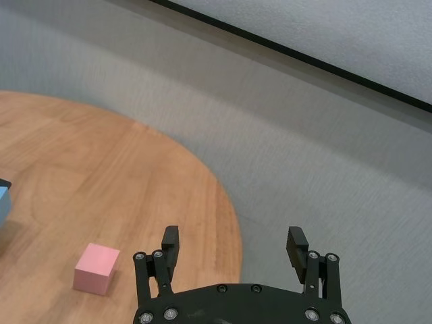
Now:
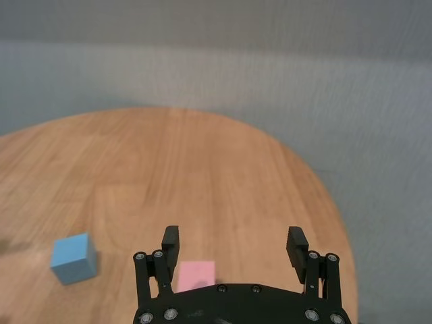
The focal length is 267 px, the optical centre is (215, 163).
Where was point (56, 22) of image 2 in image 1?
[58, 11]
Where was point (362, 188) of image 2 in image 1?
[278, 244]
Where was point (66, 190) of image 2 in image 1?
[5, 156]
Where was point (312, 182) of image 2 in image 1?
[230, 219]
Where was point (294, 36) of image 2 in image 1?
[255, 99]
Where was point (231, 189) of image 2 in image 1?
[160, 203]
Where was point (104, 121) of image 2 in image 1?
[69, 111]
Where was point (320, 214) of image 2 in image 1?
[226, 245]
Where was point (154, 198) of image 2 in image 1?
[87, 189]
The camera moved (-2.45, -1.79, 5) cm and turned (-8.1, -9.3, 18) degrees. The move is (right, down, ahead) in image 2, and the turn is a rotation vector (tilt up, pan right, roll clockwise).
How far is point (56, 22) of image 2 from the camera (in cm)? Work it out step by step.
Same point in image 1: (58, 11)
Lens distortion: small
With the camera's turn undone = (58, 11) rotated by (8.1, 9.3, -18) degrees = (59, 25)
Disparity in x = 59 - 56 = 3 px, too small to triangulate
Depth by eye: about 50.3 cm
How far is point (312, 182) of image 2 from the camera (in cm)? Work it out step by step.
Same point in image 1: (230, 219)
Lens distortion: small
With the camera's turn undone = (230, 219) rotated by (8.1, 9.3, -18) degrees = (284, 168)
Disparity in x = 284 - 312 = -28 px
Pixels from centre = 284 - 215 = 69 px
Depth = (focal length * move right - pixels from centre * move ahead) / disparity = (267 * (-2.45) - 69 * 5) / (-28) = (-654.15 - 345) / (-28) = -999.15 / (-28) = 35.7 cm
